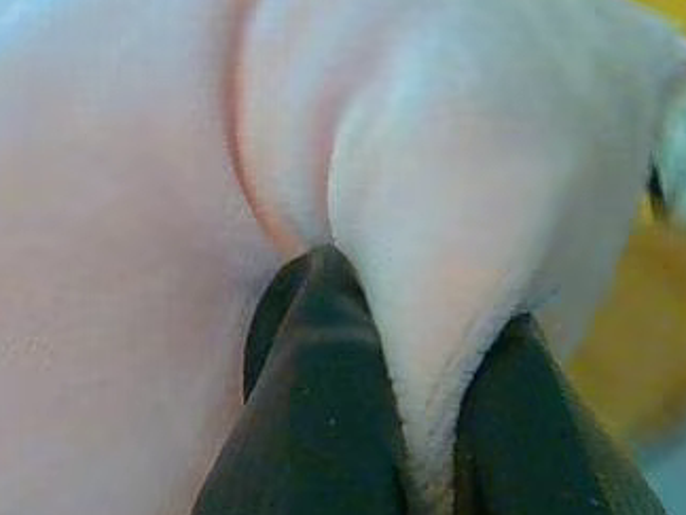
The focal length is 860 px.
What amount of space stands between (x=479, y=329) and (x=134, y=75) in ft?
0.231

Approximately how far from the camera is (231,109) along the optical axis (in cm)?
11.3

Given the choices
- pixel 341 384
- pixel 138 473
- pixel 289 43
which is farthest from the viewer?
pixel 289 43

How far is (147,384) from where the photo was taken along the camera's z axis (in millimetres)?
98

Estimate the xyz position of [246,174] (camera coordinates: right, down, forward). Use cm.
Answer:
(-1.3, -1.0, 10.9)

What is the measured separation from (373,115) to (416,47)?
0.039 feet

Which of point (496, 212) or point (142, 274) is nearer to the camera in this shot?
point (496, 212)

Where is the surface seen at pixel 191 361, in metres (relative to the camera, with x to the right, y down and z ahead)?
(-0.018, 0.012, 0.100)

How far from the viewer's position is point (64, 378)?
0.097 metres

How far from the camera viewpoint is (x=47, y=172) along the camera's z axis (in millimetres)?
114

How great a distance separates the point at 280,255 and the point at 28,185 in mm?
36

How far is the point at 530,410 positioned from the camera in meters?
0.065

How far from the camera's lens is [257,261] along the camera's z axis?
0.106m

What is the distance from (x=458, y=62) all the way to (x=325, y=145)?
0.017m

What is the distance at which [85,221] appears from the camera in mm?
111

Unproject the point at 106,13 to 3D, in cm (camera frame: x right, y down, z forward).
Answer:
(-3.5, -3.6, 12.4)

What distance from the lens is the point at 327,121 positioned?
0.098m

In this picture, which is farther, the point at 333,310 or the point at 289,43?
the point at 289,43

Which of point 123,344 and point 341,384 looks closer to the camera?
point 341,384

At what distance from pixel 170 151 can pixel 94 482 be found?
4.5 centimetres

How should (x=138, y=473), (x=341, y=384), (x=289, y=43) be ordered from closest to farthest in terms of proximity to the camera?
(x=341, y=384)
(x=138, y=473)
(x=289, y=43)

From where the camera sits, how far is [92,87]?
118mm
